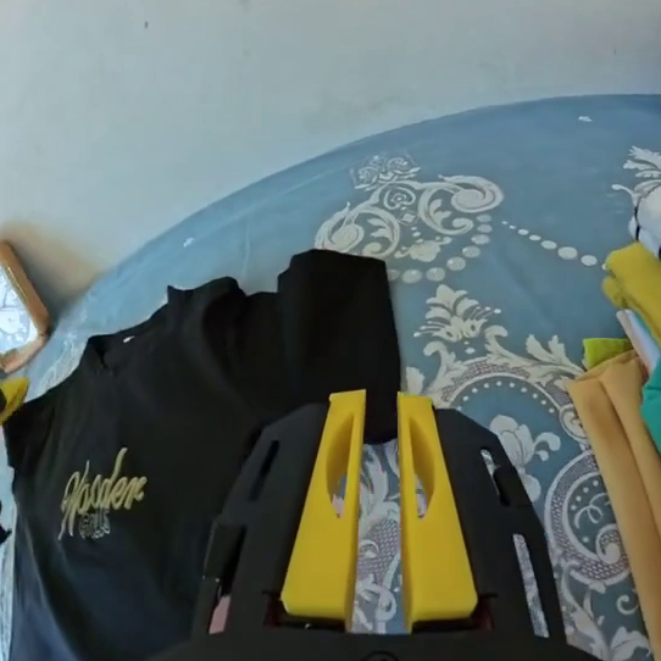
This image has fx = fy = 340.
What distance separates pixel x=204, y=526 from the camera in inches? 10.0 in
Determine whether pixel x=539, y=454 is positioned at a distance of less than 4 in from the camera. no
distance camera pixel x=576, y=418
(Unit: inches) 7.3 in
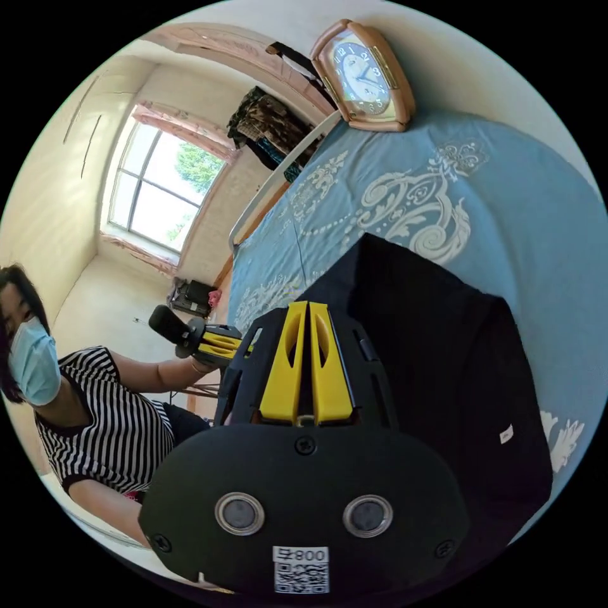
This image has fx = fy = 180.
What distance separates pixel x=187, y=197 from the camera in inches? 95.5 in
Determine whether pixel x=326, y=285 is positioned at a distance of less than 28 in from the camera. yes
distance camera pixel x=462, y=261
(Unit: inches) 6.1 in
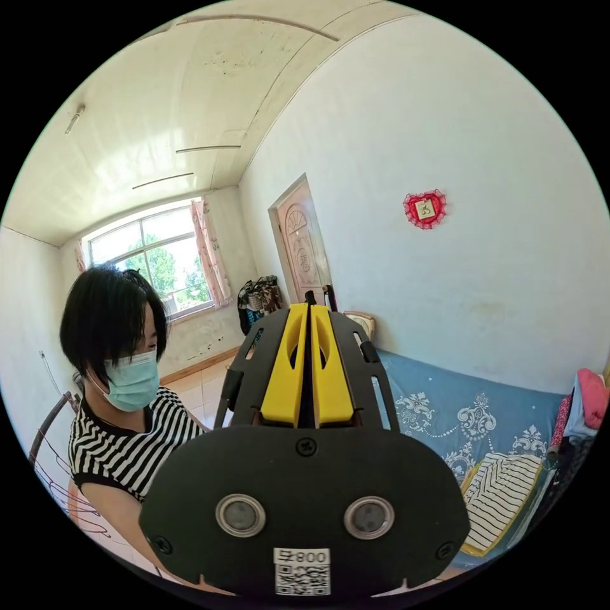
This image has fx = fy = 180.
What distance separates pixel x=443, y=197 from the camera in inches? 28.1 in
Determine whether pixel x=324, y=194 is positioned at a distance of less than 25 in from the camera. no
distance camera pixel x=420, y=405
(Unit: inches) 33.1 in
